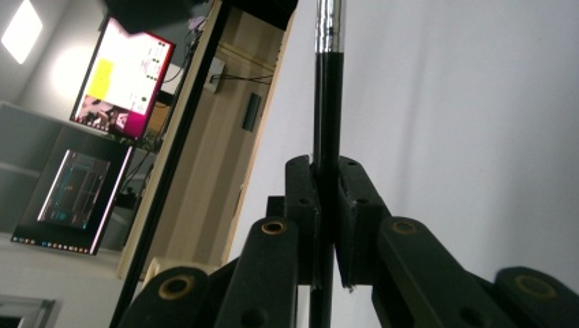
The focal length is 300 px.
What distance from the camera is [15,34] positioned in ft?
7.89

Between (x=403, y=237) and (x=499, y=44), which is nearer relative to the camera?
(x=403, y=237)

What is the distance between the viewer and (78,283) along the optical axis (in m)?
1.15

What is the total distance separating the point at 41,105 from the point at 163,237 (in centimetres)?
200.0

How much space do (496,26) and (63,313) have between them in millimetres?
1501

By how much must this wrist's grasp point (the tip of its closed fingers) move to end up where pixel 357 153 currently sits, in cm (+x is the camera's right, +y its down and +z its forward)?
(4.3, -1.5, 12.2)

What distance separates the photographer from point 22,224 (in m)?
1.43

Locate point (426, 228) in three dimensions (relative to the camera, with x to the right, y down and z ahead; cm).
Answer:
(3.3, 1.6, 7.2)

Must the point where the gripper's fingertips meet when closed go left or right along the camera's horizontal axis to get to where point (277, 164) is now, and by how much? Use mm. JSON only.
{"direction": "left", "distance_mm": 25}

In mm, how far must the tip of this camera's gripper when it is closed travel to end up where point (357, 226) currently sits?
38

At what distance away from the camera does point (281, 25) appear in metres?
1.42

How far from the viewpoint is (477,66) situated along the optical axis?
0.533ft

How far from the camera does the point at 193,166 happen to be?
1.44 meters

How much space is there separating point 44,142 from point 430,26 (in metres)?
2.14

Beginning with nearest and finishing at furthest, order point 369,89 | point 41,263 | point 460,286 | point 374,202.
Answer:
point 460,286
point 374,202
point 369,89
point 41,263

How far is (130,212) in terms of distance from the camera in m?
1.88

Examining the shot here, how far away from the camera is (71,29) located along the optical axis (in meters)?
2.60

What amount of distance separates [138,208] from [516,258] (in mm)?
1637

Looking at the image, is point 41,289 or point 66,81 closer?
point 41,289

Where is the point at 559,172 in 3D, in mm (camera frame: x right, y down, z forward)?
(105, 4, 114)

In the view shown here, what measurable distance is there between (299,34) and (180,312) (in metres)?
0.47

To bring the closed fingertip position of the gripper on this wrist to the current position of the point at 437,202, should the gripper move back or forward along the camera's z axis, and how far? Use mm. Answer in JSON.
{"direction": "forward", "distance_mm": 44}

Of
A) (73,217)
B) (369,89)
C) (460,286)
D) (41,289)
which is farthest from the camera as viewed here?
(73,217)

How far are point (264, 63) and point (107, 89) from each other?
0.87 meters

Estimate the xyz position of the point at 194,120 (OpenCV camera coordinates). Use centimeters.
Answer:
(-47.2, -21.2, 146.3)

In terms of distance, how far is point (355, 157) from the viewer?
23.6 cm

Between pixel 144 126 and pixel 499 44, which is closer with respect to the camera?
pixel 499 44
